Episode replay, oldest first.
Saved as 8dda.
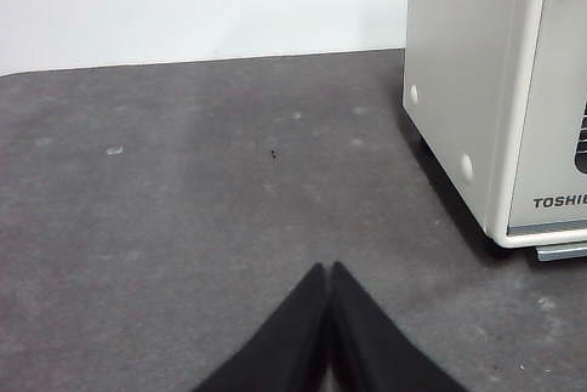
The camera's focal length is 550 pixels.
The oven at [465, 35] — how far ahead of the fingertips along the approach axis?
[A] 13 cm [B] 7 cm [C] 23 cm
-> C
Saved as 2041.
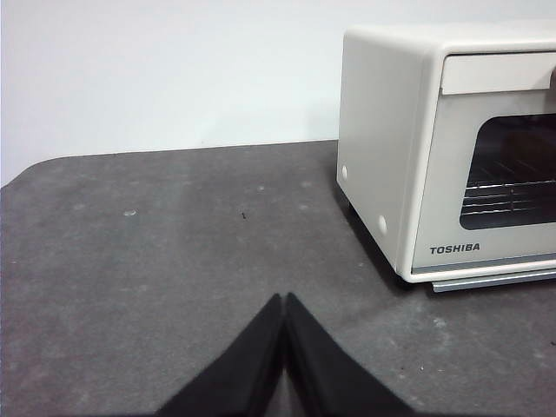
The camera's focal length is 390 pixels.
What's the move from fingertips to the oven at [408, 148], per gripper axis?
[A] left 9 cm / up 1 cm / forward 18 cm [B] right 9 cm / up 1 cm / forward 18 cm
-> B
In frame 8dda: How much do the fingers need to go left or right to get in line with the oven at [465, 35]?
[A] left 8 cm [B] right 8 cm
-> B
